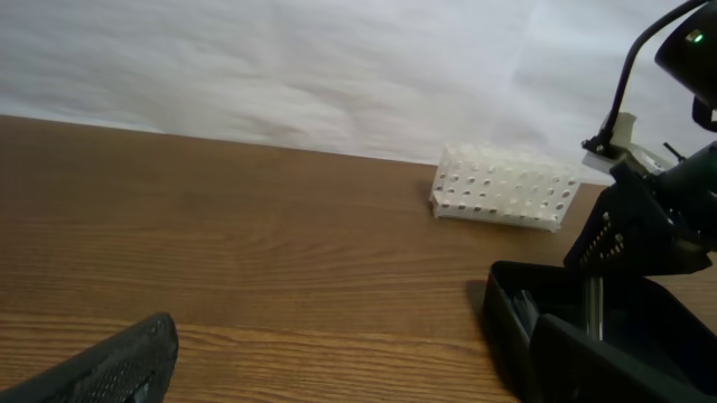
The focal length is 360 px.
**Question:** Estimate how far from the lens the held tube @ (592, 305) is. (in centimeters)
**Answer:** Roughly 31.4 centimeters

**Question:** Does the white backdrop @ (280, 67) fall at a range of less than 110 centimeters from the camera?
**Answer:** Yep

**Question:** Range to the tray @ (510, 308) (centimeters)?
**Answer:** Roughly 30.6 centimeters

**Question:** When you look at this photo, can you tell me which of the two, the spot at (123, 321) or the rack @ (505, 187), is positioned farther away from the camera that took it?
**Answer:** The rack @ (505, 187)

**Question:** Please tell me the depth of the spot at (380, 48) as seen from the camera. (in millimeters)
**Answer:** Roughly 552 millimeters

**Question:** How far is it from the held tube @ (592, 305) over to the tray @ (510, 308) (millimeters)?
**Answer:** Roughly 75 millimeters

